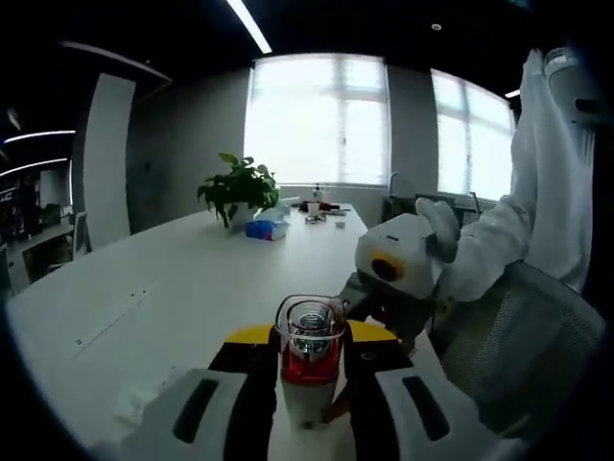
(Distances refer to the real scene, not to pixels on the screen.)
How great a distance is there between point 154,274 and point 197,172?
242.8 centimetres

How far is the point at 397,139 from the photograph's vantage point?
6.795 feet

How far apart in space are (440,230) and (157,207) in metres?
3.486

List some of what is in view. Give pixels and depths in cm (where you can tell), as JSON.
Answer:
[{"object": "white coat", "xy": [538, 211]}, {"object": "blue box", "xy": [264, 229], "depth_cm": 77.0}, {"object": "mesh chair", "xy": [517, 335]}, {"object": "skincare bottle", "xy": [308, 363], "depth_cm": 9.3}, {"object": "white table", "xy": [164, 279], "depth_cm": 41.6}, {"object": "potted plant", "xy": [239, 187], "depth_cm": 84.7}]

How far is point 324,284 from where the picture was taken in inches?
18.04

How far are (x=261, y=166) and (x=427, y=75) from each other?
2571mm

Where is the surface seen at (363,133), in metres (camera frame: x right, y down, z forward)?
(0.629, -1.158, 2.198)

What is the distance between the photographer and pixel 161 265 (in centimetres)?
49.3

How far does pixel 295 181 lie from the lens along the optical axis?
2.437m

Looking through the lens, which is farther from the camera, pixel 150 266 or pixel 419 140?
pixel 419 140

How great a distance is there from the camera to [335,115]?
7.141 feet

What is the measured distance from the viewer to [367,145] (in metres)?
2.227

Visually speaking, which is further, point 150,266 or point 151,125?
point 151,125

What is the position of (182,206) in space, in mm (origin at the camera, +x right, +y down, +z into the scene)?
(-1840, -352, 2502)

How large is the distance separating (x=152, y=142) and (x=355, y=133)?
309.6cm

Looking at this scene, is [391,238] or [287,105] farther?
[287,105]

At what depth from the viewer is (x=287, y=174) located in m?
2.421

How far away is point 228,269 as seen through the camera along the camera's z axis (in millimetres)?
512
